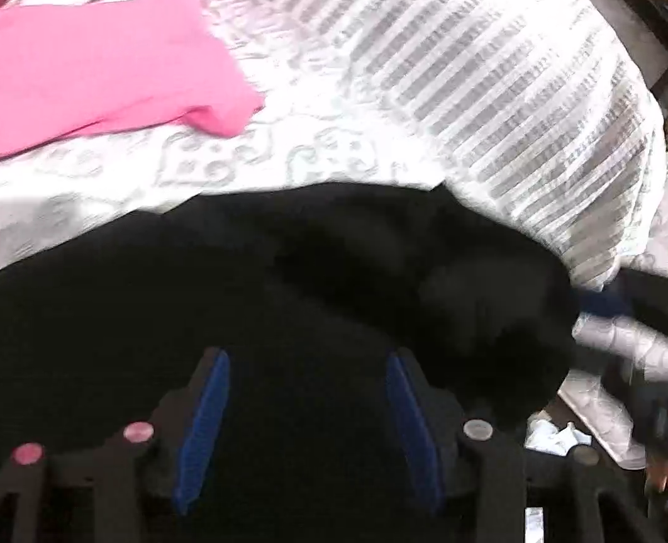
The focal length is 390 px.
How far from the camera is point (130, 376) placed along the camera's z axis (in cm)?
13.2

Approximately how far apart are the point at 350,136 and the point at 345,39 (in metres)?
0.103

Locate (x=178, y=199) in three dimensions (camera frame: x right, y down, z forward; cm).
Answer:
(-10.6, -5.0, 24.7)

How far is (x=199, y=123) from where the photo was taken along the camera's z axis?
0.269m

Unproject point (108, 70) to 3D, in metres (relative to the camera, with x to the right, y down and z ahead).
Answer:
(-0.173, -0.156, 0.233)

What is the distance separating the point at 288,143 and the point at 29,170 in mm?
205

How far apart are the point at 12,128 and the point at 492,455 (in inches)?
11.93

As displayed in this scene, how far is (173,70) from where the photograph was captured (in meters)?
0.261

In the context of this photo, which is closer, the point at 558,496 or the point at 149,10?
the point at 558,496

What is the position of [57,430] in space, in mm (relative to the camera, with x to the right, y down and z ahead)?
(-102, 61, 109)

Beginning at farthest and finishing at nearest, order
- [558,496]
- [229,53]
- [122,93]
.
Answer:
[229,53] > [122,93] > [558,496]

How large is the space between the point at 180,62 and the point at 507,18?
28.1cm

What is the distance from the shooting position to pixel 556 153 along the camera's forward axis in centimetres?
31.5

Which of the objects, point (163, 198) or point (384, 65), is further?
point (384, 65)

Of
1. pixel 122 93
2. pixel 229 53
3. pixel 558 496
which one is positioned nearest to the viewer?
pixel 558 496

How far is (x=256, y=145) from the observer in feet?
0.964

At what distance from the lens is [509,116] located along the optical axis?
0.316 m

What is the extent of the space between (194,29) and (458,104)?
10.24 inches

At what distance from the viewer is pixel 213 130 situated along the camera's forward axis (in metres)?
0.275

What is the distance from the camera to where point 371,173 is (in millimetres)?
333

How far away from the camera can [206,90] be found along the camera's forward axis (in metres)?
0.269

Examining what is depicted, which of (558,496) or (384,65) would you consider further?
(384,65)

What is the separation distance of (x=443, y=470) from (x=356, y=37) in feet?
1.206
